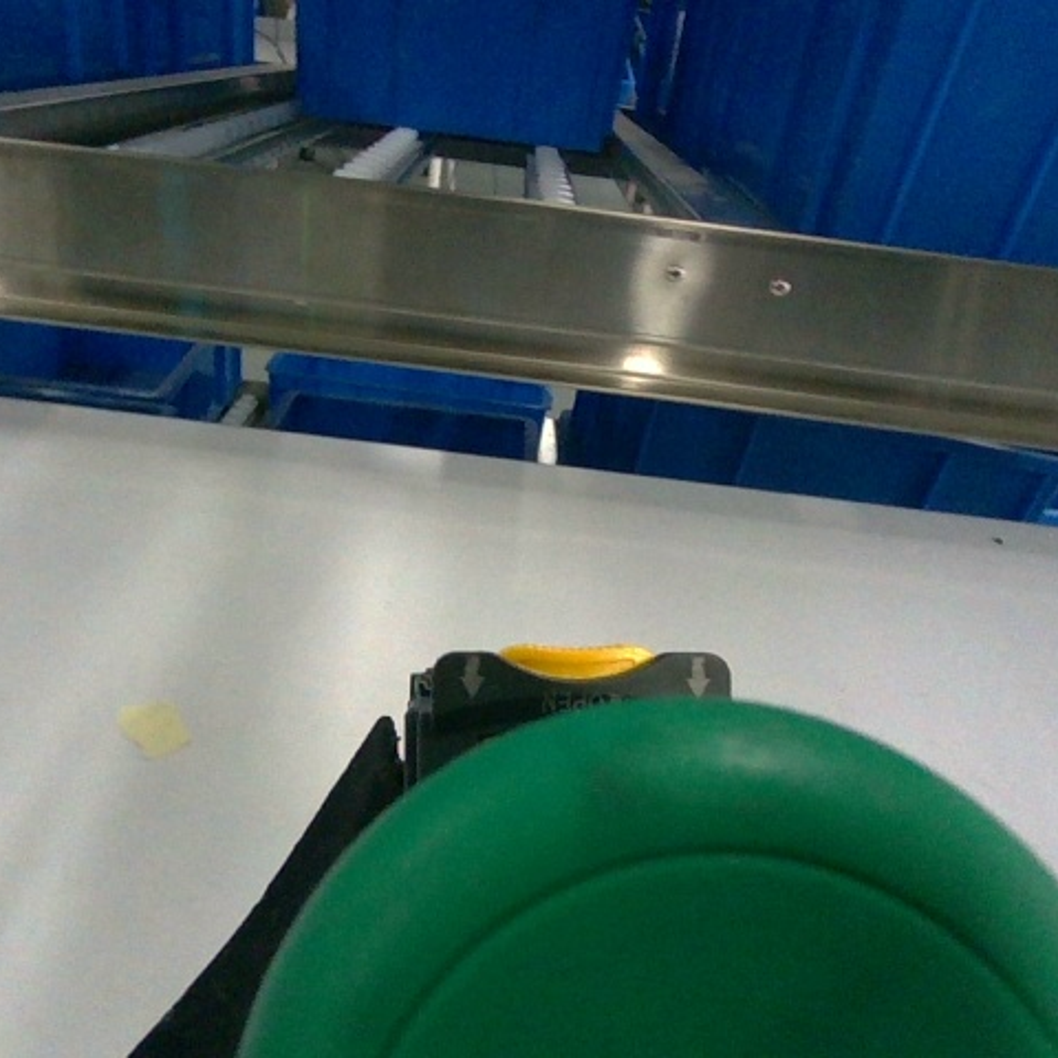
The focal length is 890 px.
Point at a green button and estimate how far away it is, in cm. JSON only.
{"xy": [688, 884], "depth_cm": 6.2}
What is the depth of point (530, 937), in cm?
6.2
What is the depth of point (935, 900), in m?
0.06
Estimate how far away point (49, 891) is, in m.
0.34
